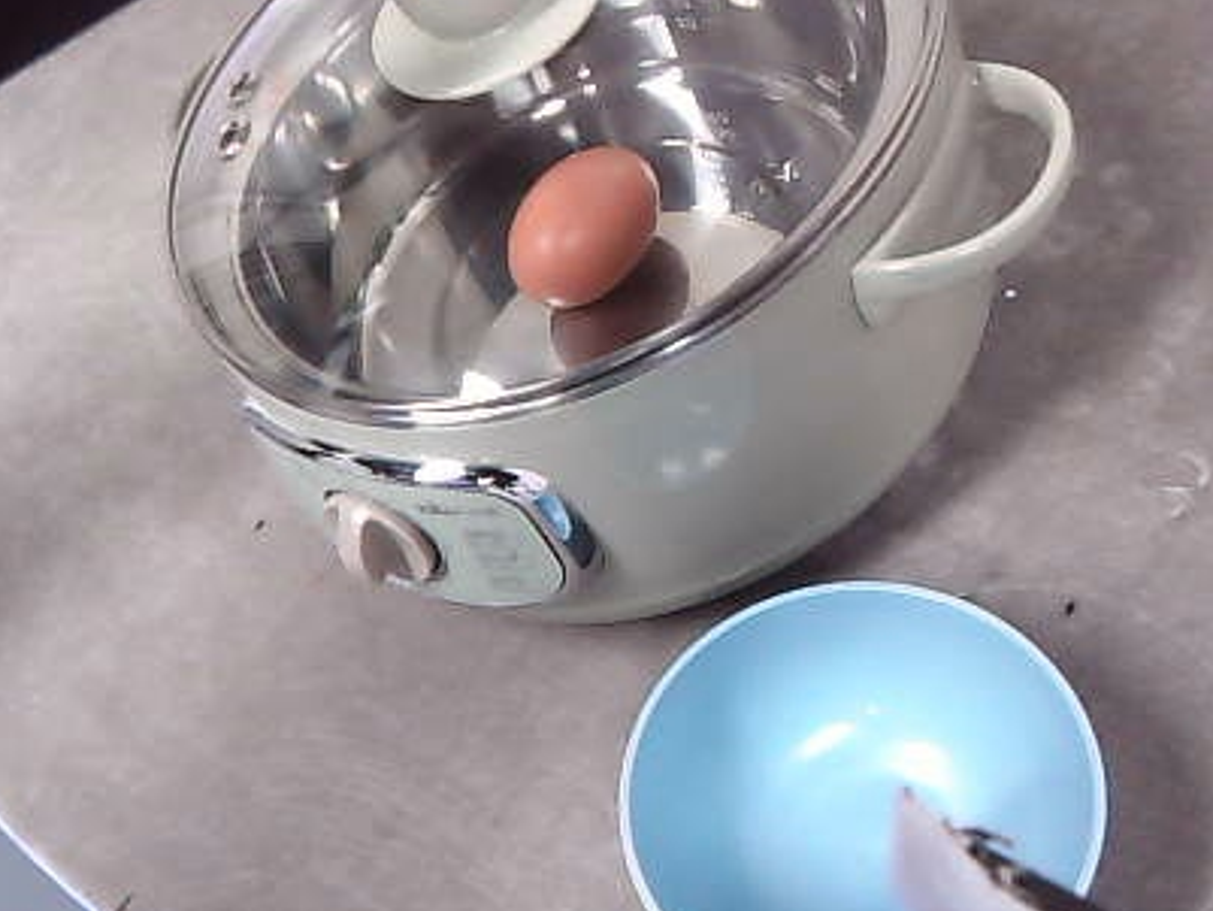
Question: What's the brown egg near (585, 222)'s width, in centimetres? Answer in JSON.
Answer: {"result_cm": 4.3}

